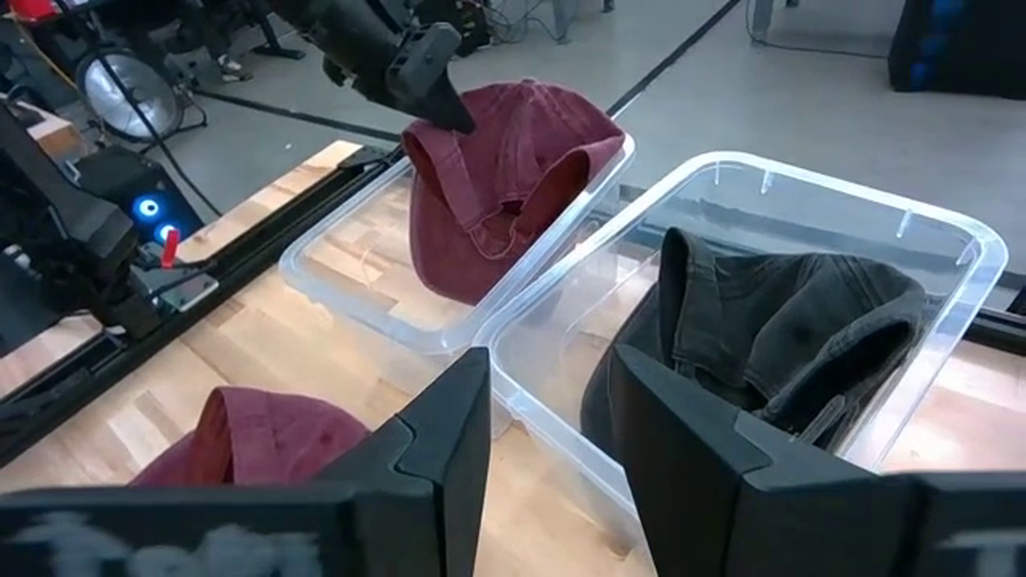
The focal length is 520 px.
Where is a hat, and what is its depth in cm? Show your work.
Pixel: (504, 175)
Opposite edges: (410, 251), (560, 88)
Size in pixels = √((560 - 410)² + (251 - 88)²) = 222 px
Actual size ≈ 19.1 cm
Depth = focal length × actual size / size in pixels = 520 × 19.1 / 222 = 44.7 cm
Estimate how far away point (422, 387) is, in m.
0.44
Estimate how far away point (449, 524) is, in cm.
6.4
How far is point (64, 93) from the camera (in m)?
3.38
